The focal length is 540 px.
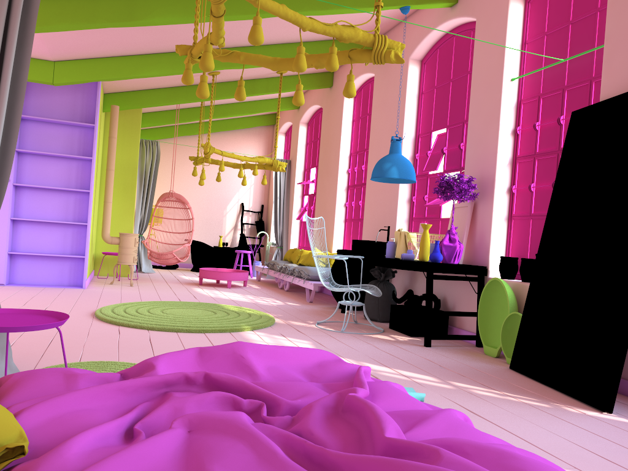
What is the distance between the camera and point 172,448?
1408mm

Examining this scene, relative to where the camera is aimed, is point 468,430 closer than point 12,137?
Yes

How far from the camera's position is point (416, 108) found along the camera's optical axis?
7.49 m

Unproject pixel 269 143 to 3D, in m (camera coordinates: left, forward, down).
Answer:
(1.16, 14.16, -2.55)

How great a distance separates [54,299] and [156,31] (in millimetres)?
3406

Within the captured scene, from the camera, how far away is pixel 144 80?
851 cm

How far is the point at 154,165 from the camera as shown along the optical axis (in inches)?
448

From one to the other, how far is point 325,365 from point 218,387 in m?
0.68

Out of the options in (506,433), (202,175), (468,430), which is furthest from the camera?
(202,175)

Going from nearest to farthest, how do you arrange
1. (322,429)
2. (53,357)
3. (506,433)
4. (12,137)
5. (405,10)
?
(322,429) < (506,433) < (12,137) < (53,357) < (405,10)

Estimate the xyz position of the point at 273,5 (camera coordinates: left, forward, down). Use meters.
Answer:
(0.26, 3.49, -1.51)

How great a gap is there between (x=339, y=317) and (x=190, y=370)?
15.7 ft

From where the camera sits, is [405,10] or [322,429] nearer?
[322,429]

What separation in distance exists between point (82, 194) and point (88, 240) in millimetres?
691

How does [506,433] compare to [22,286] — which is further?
[22,286]

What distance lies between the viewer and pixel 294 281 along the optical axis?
893 centimetres

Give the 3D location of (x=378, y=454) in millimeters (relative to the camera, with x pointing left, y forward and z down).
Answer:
(-170, 1430, 558)

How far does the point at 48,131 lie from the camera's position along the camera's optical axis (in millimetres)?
7751

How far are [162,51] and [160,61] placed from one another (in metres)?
0.13

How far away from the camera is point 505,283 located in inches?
195

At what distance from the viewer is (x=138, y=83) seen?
28.4 ft

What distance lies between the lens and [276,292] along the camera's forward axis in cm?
934

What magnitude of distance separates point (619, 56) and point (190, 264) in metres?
11.0
